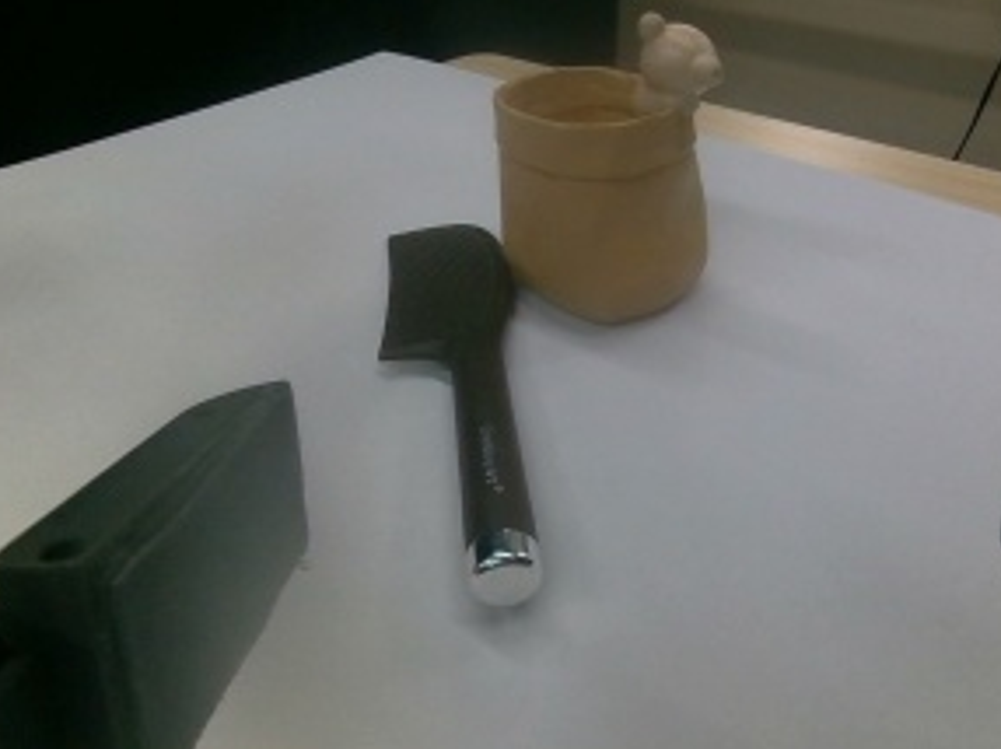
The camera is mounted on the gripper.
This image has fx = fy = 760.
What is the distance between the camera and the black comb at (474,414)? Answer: 23.5 cm.
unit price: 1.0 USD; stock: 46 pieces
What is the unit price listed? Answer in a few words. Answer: 1.0 USD
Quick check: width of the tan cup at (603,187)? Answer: 7.6 cm.
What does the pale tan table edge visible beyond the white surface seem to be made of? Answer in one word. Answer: Wood
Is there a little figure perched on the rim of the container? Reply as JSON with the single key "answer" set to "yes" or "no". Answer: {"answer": "yes"}
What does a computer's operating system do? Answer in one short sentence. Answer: It manages the computer's hardware and lets other programs run.
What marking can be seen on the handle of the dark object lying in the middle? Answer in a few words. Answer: Small, light-coloured lettering
